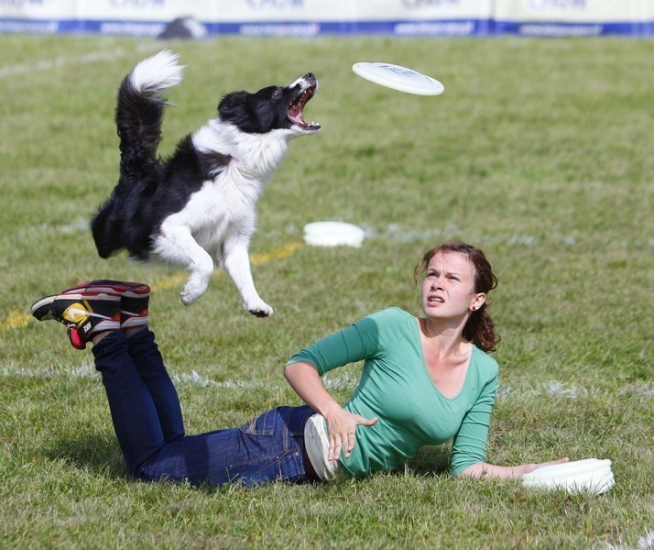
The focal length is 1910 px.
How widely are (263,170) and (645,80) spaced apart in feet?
69.2

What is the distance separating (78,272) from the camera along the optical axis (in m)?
15.4

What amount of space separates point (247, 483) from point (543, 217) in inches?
473

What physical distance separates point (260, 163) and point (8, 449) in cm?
176

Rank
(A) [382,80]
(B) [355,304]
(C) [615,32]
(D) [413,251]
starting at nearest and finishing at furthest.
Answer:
(A) [382,80] → (B) [355,304] → (D) [413,251] → (C) [615,32]

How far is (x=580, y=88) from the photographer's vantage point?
2848 centimetres

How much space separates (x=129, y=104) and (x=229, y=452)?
195 centimetres

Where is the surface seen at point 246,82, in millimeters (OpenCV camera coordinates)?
(-1196, -2864, 28516)

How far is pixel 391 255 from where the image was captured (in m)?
16.8

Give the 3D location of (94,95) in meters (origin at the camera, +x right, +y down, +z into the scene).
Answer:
(-3.40, -2.62, 27.97)

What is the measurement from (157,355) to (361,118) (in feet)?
60.1

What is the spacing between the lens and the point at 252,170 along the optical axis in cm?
850

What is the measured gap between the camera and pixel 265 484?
316 inches

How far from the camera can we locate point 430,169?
2294cm

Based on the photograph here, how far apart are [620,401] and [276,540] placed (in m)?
3.93

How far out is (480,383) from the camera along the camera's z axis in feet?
26.6

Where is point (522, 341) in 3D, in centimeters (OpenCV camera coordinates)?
(128, 43, 1246)

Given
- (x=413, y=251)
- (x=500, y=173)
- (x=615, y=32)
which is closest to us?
(x=413, y=251)

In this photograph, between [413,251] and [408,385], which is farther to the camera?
[413,251]

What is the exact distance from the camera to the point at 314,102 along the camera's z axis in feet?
91.2

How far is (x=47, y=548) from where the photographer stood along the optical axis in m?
6.72

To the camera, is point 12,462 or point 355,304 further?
point 355,304

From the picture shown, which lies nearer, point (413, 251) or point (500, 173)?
point (413, 251)
